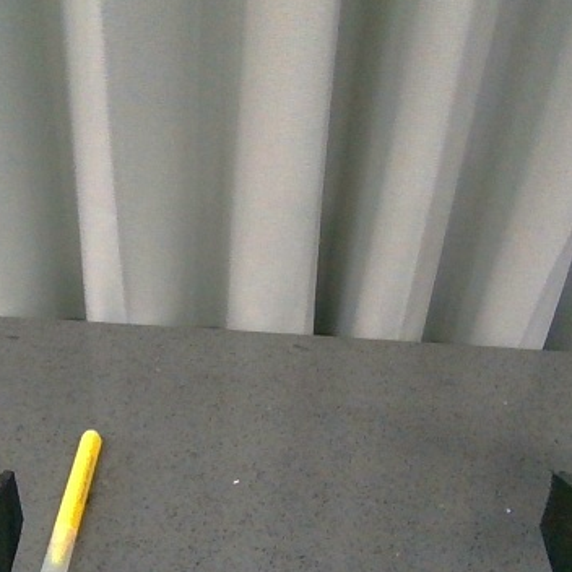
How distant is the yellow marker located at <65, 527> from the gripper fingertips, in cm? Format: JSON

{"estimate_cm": 34.2}

